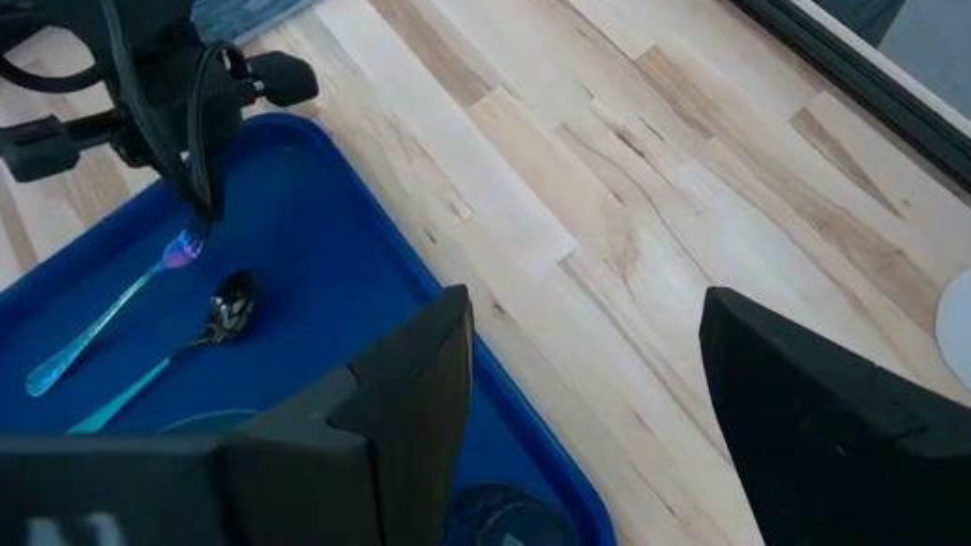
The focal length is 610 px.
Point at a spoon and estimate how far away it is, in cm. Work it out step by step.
Position in the image: (184, 246)
Opposite edges: (29, 393), (199, 235)
Span in the image = √((199 − 29)² + (393 − 235)²) = 232 px
Actual span ≈ 18.2 cm
Depth = focal length × actual span / span in the image = 610 × 18.2 / 232 = 47.9 cm
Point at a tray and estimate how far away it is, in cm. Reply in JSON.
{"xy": [306, 229], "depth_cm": 48.1}
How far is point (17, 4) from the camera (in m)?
0.585
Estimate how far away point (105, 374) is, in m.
0.457
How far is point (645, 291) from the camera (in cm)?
42.6
